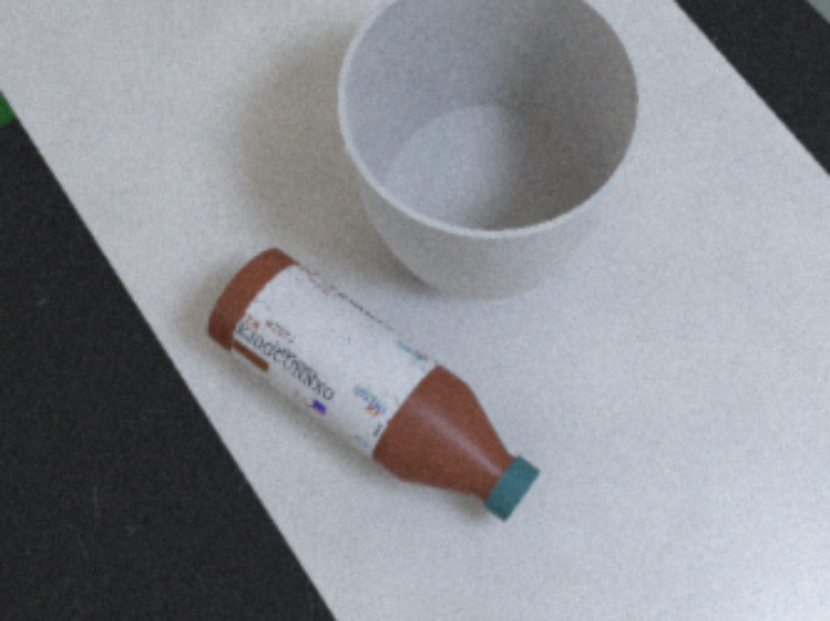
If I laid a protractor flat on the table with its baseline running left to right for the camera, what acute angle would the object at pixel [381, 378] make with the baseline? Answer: Approximately 37°.
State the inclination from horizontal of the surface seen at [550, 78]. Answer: Approximately 84°.
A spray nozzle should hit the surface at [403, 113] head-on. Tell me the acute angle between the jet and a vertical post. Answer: Approximately 81°.
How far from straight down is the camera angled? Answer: Approximately 17°.
